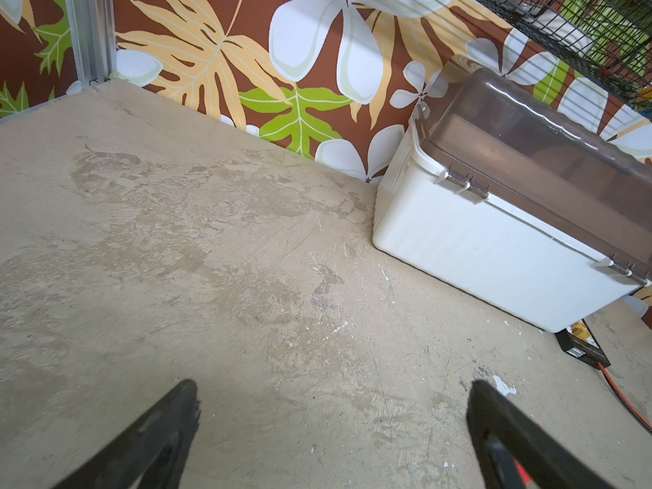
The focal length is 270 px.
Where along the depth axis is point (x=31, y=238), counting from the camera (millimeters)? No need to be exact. 216
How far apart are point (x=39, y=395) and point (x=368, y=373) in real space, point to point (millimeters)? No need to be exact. 222
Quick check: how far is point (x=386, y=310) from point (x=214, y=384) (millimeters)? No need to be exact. 186
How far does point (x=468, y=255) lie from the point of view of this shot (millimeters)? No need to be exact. 343
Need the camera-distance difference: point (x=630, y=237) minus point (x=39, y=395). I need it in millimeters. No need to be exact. 131
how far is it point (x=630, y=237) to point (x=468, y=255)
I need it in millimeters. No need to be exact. 163
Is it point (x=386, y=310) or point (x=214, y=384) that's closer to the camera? point (x=214, y=384)
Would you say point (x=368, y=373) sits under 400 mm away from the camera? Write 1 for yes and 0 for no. 1
